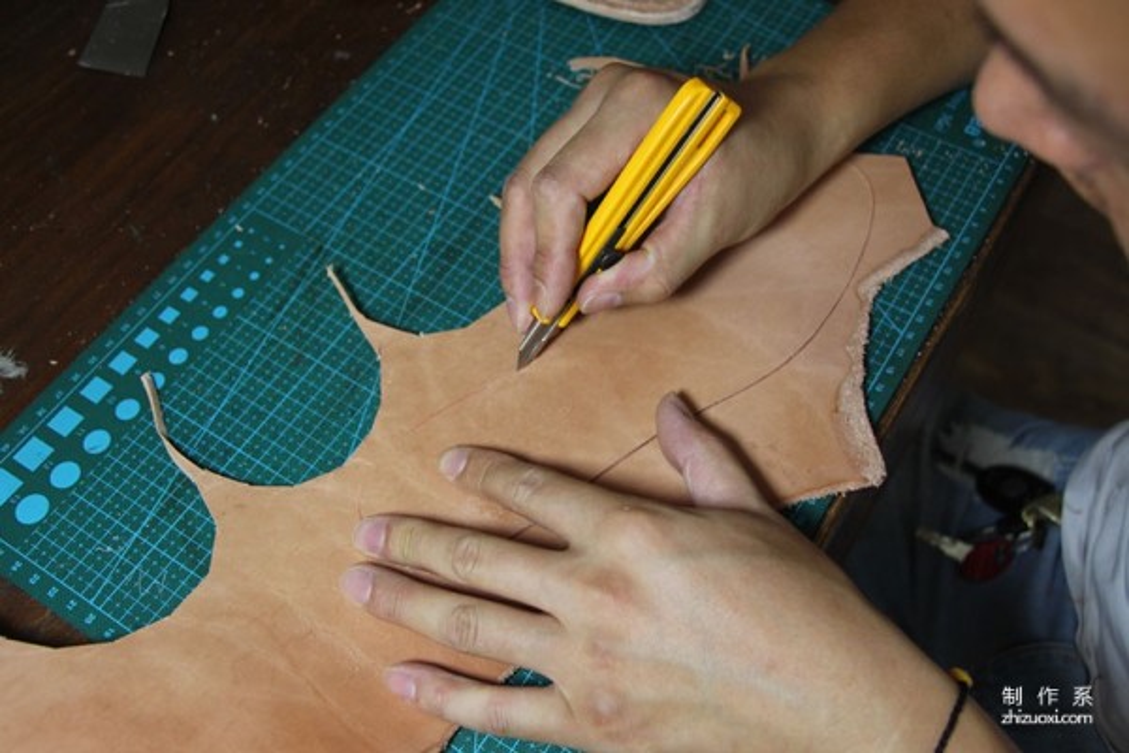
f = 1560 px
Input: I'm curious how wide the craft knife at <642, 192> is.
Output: 2.0 cm
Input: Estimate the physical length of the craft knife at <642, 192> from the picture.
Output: 13.0 cm
